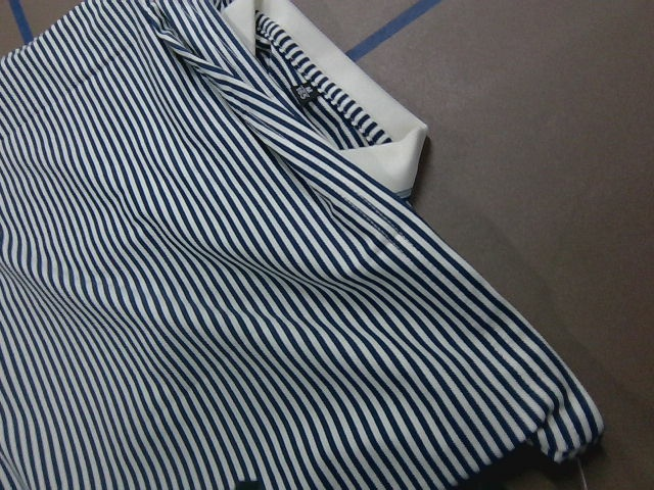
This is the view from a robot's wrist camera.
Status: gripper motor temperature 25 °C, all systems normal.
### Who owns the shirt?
I can't tell from the photo who owns it.

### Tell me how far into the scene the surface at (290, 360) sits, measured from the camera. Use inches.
10.2

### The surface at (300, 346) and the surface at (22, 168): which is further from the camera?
surface at (22, 168)

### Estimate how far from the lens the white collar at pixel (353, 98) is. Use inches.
11.3

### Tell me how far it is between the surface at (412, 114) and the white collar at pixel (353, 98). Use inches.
1.5

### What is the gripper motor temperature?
25 °C

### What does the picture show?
A navy and white striped shirt with a white collar lies on a brownish-grey surface marked with blue lines.

